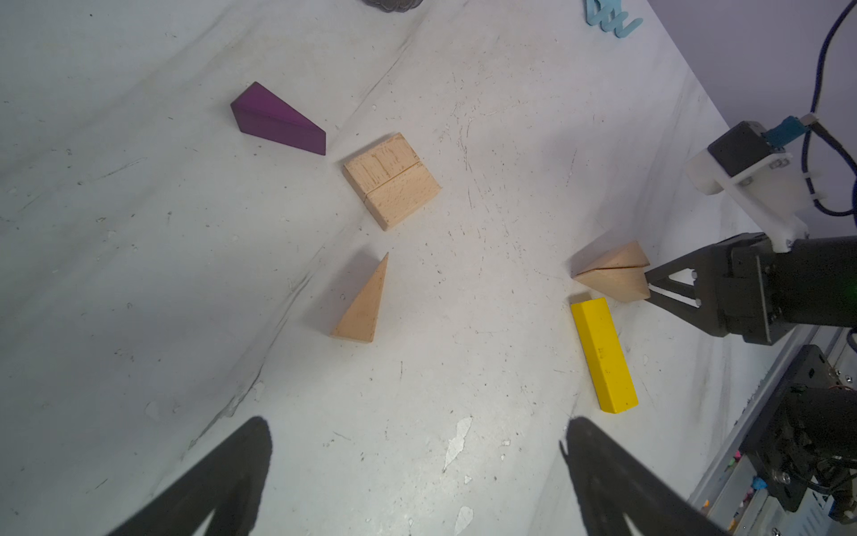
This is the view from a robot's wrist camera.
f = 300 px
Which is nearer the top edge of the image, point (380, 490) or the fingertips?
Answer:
the fingertips
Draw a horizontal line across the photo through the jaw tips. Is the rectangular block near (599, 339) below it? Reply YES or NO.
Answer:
NO
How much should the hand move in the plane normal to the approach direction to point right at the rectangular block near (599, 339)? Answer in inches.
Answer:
6.1 inches to the right and 3.4 inches down
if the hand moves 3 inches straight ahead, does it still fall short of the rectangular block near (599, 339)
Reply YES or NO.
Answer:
YES
